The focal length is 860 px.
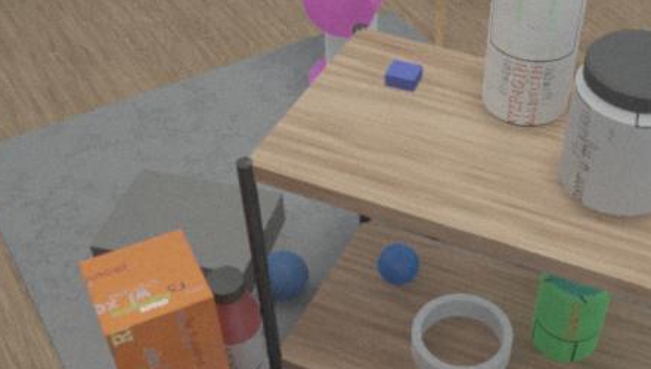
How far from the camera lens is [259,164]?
62.9 cm

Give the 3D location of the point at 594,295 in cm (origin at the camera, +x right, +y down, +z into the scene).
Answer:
(22.5, 9.3, 70.2)

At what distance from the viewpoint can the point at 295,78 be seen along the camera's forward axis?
1.130 m

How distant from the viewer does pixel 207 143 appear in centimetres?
104.1

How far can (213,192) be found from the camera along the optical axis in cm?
91.7

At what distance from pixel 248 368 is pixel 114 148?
40.0cm

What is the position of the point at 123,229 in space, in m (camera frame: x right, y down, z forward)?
(-0.200, 0.045, 0.884)

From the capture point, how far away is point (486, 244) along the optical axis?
0.568 metres

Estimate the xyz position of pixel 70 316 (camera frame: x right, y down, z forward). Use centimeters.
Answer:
(-24.5, 12.8, 85.8)

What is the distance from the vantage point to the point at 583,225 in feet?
1.863

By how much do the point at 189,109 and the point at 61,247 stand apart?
9.86 inches

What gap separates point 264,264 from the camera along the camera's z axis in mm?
698

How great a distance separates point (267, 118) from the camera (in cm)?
107.1

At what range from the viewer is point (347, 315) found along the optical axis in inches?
32.26
